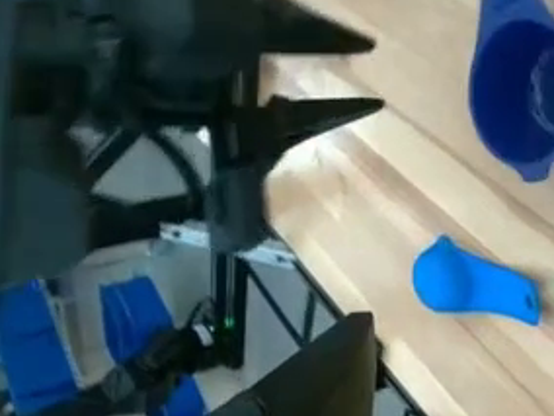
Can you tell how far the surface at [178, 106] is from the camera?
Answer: About 30.6 cm
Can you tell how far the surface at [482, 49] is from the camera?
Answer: About 31.6 cm
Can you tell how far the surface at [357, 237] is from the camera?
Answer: About 56.4 cm
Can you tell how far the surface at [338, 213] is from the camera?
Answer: About 58.9 cm
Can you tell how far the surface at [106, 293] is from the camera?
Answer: About 408.6 cm
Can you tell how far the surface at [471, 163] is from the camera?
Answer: About 41.0 cm
